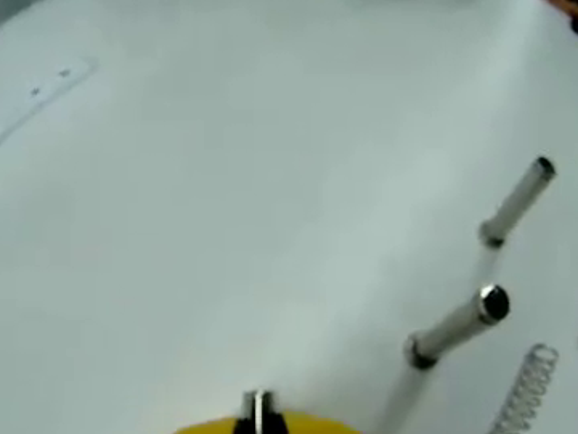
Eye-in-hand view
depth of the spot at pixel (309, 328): 13.6 cm
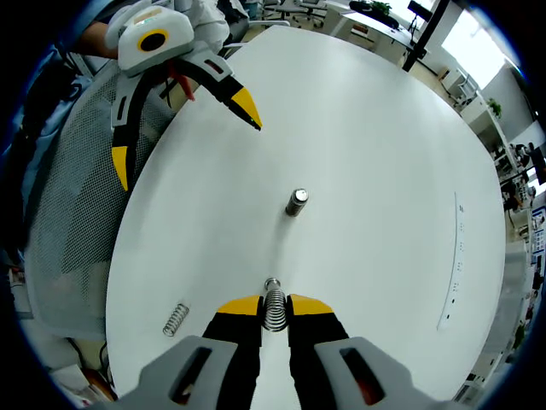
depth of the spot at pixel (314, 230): 20.7 cm
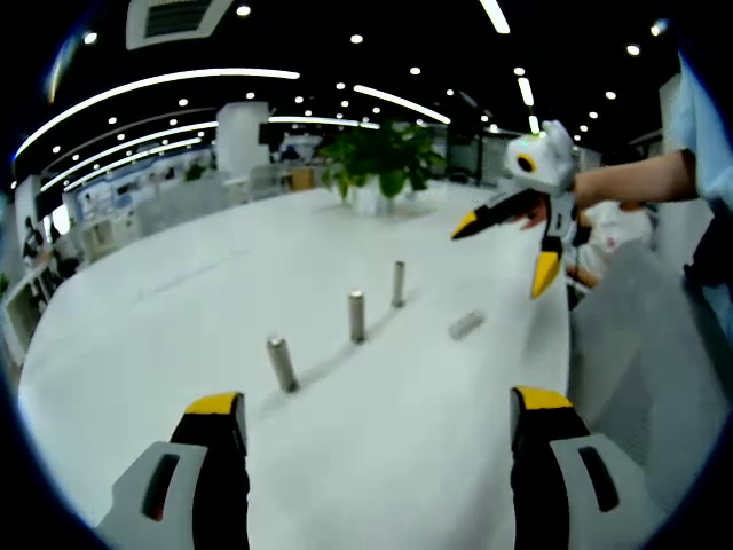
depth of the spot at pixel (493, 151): 438.5 cm
